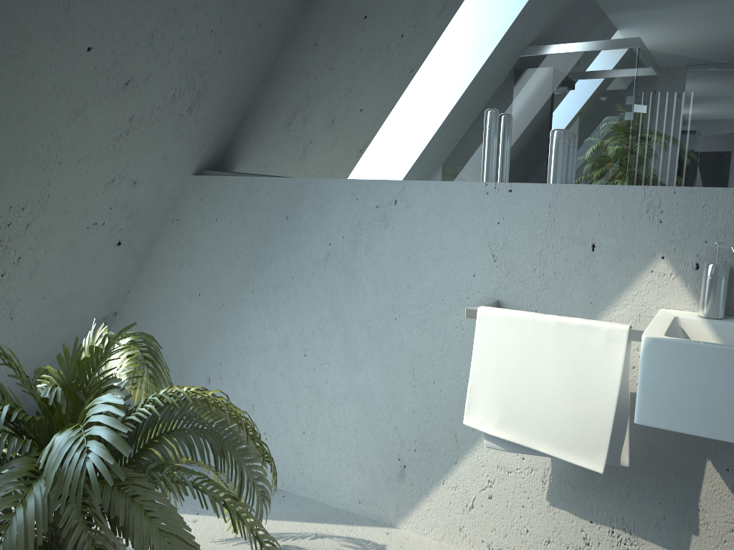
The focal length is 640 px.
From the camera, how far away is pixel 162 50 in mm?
2043

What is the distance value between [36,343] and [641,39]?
8.19 ft

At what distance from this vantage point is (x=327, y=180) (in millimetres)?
2258

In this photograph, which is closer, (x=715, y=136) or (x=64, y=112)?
(x=715, y=136)

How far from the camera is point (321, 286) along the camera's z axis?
7.61 ft

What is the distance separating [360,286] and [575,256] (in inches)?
29.2

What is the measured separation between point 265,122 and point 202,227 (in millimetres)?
497

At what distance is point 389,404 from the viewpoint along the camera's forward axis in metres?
2.23

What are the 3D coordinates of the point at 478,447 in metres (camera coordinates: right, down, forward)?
(0.36, 0.56, 2.07)

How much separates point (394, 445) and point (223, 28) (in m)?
1.55

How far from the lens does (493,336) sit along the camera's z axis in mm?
1788

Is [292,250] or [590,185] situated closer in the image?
[590,185]

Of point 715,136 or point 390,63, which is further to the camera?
point 390,63

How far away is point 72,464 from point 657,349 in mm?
1216

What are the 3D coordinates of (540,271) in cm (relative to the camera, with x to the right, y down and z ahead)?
(52, -1, 191)

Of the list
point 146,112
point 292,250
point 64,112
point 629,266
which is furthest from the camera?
point 292,250

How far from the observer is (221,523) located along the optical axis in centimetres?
226

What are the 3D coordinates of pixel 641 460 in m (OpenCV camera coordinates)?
(0.79, 0.53, 1.82)

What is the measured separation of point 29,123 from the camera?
6.19ft

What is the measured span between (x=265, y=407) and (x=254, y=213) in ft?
2.51

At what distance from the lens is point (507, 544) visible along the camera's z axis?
2058 mm

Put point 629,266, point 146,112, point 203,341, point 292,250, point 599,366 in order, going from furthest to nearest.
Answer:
point 203,341, point 292,250, point 146,112, point 629,266, point 599,366

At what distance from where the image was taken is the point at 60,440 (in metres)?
1.24
